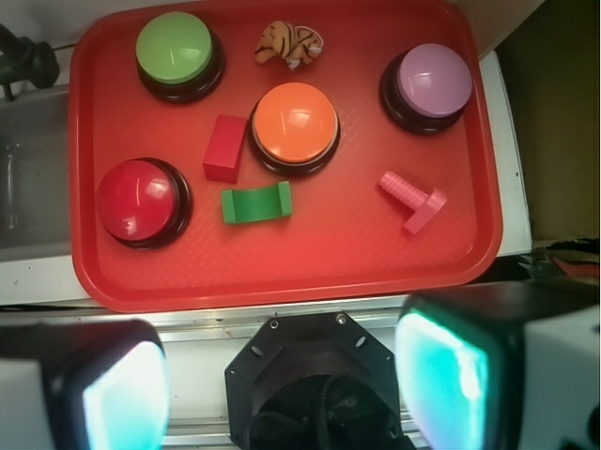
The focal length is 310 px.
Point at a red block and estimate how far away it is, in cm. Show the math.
Position in the image: (225, 147)
Opposite edges: (218, 180), (230, 116)
Size in the image = √((230 − 218)² + (180 − 116)²) = 65 px
True size ≈ 6.4 cm
Depth = focal length × true size ÷ size in the image = 310 × 6.4 ÷ 65 = 30.5 cm
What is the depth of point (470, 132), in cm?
30.3
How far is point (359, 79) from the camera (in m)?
0.309
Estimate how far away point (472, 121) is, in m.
0.300
